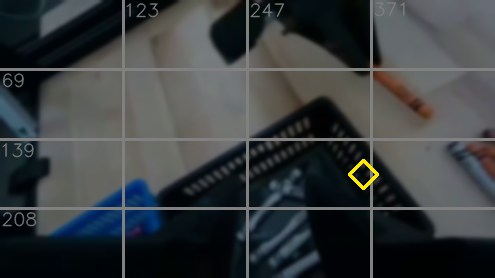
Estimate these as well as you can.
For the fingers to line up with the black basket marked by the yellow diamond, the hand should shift 3 inches to the right.
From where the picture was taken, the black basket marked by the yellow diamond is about 7 inches away.
